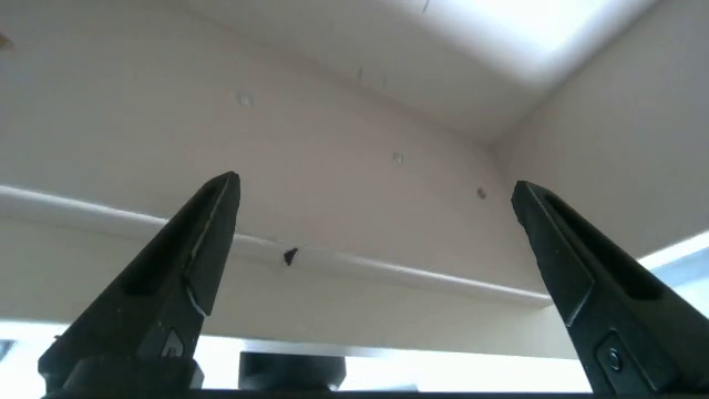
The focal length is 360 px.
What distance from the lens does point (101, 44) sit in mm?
166

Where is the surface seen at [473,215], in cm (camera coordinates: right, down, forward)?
(8.1, 1.2, 24.4)

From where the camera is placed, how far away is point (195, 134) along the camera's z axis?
16.6cm

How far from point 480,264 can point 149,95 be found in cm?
19.8

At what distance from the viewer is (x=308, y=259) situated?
0.167 meters

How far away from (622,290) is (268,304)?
12.1cm

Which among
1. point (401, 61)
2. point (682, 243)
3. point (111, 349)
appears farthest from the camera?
point (401, 61)

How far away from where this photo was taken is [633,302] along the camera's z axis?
0.074m

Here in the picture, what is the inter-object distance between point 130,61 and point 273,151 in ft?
0.255

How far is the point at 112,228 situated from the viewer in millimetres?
135

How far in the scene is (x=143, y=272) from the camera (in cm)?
7.8

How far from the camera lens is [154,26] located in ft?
0.621

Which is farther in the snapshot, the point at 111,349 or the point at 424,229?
the point at 424,229

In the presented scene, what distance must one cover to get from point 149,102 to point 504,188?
246 mm

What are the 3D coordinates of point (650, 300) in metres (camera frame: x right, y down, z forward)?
(0.062, 0.021, 0.074)

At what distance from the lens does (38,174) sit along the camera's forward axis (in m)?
0.124

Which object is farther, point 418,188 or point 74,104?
point 418,188

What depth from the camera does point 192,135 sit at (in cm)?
16.5

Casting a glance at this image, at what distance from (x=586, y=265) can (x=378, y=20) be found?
18.7 cm

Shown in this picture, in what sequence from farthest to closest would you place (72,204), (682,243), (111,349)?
(682,243) > (72,204) > (111,349)

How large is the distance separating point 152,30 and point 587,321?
22.2cm

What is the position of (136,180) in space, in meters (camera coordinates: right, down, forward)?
(-0.084, -0.007, 0.141)

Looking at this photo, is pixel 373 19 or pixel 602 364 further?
pixel 373 19
